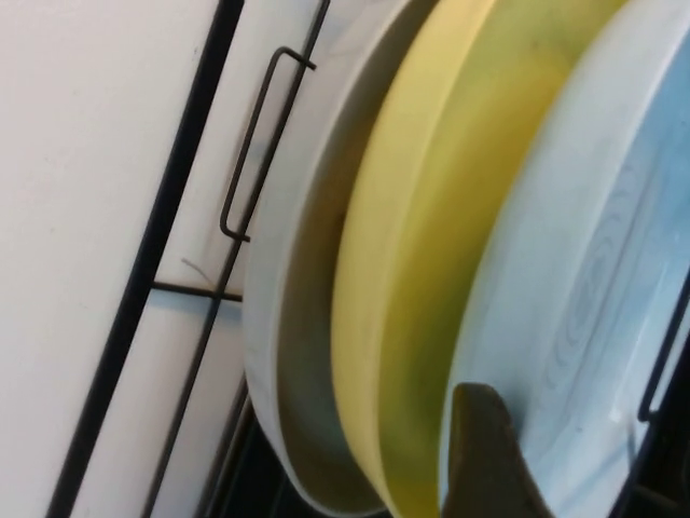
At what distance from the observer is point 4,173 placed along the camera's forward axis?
23.6cm

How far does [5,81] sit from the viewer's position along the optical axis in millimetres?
227

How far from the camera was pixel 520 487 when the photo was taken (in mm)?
79

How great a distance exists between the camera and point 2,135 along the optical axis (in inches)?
9.11

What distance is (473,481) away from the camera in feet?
0.27

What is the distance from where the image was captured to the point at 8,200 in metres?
0.24

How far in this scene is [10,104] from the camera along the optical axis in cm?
23.0

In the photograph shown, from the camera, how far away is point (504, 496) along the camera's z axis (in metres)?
0.08
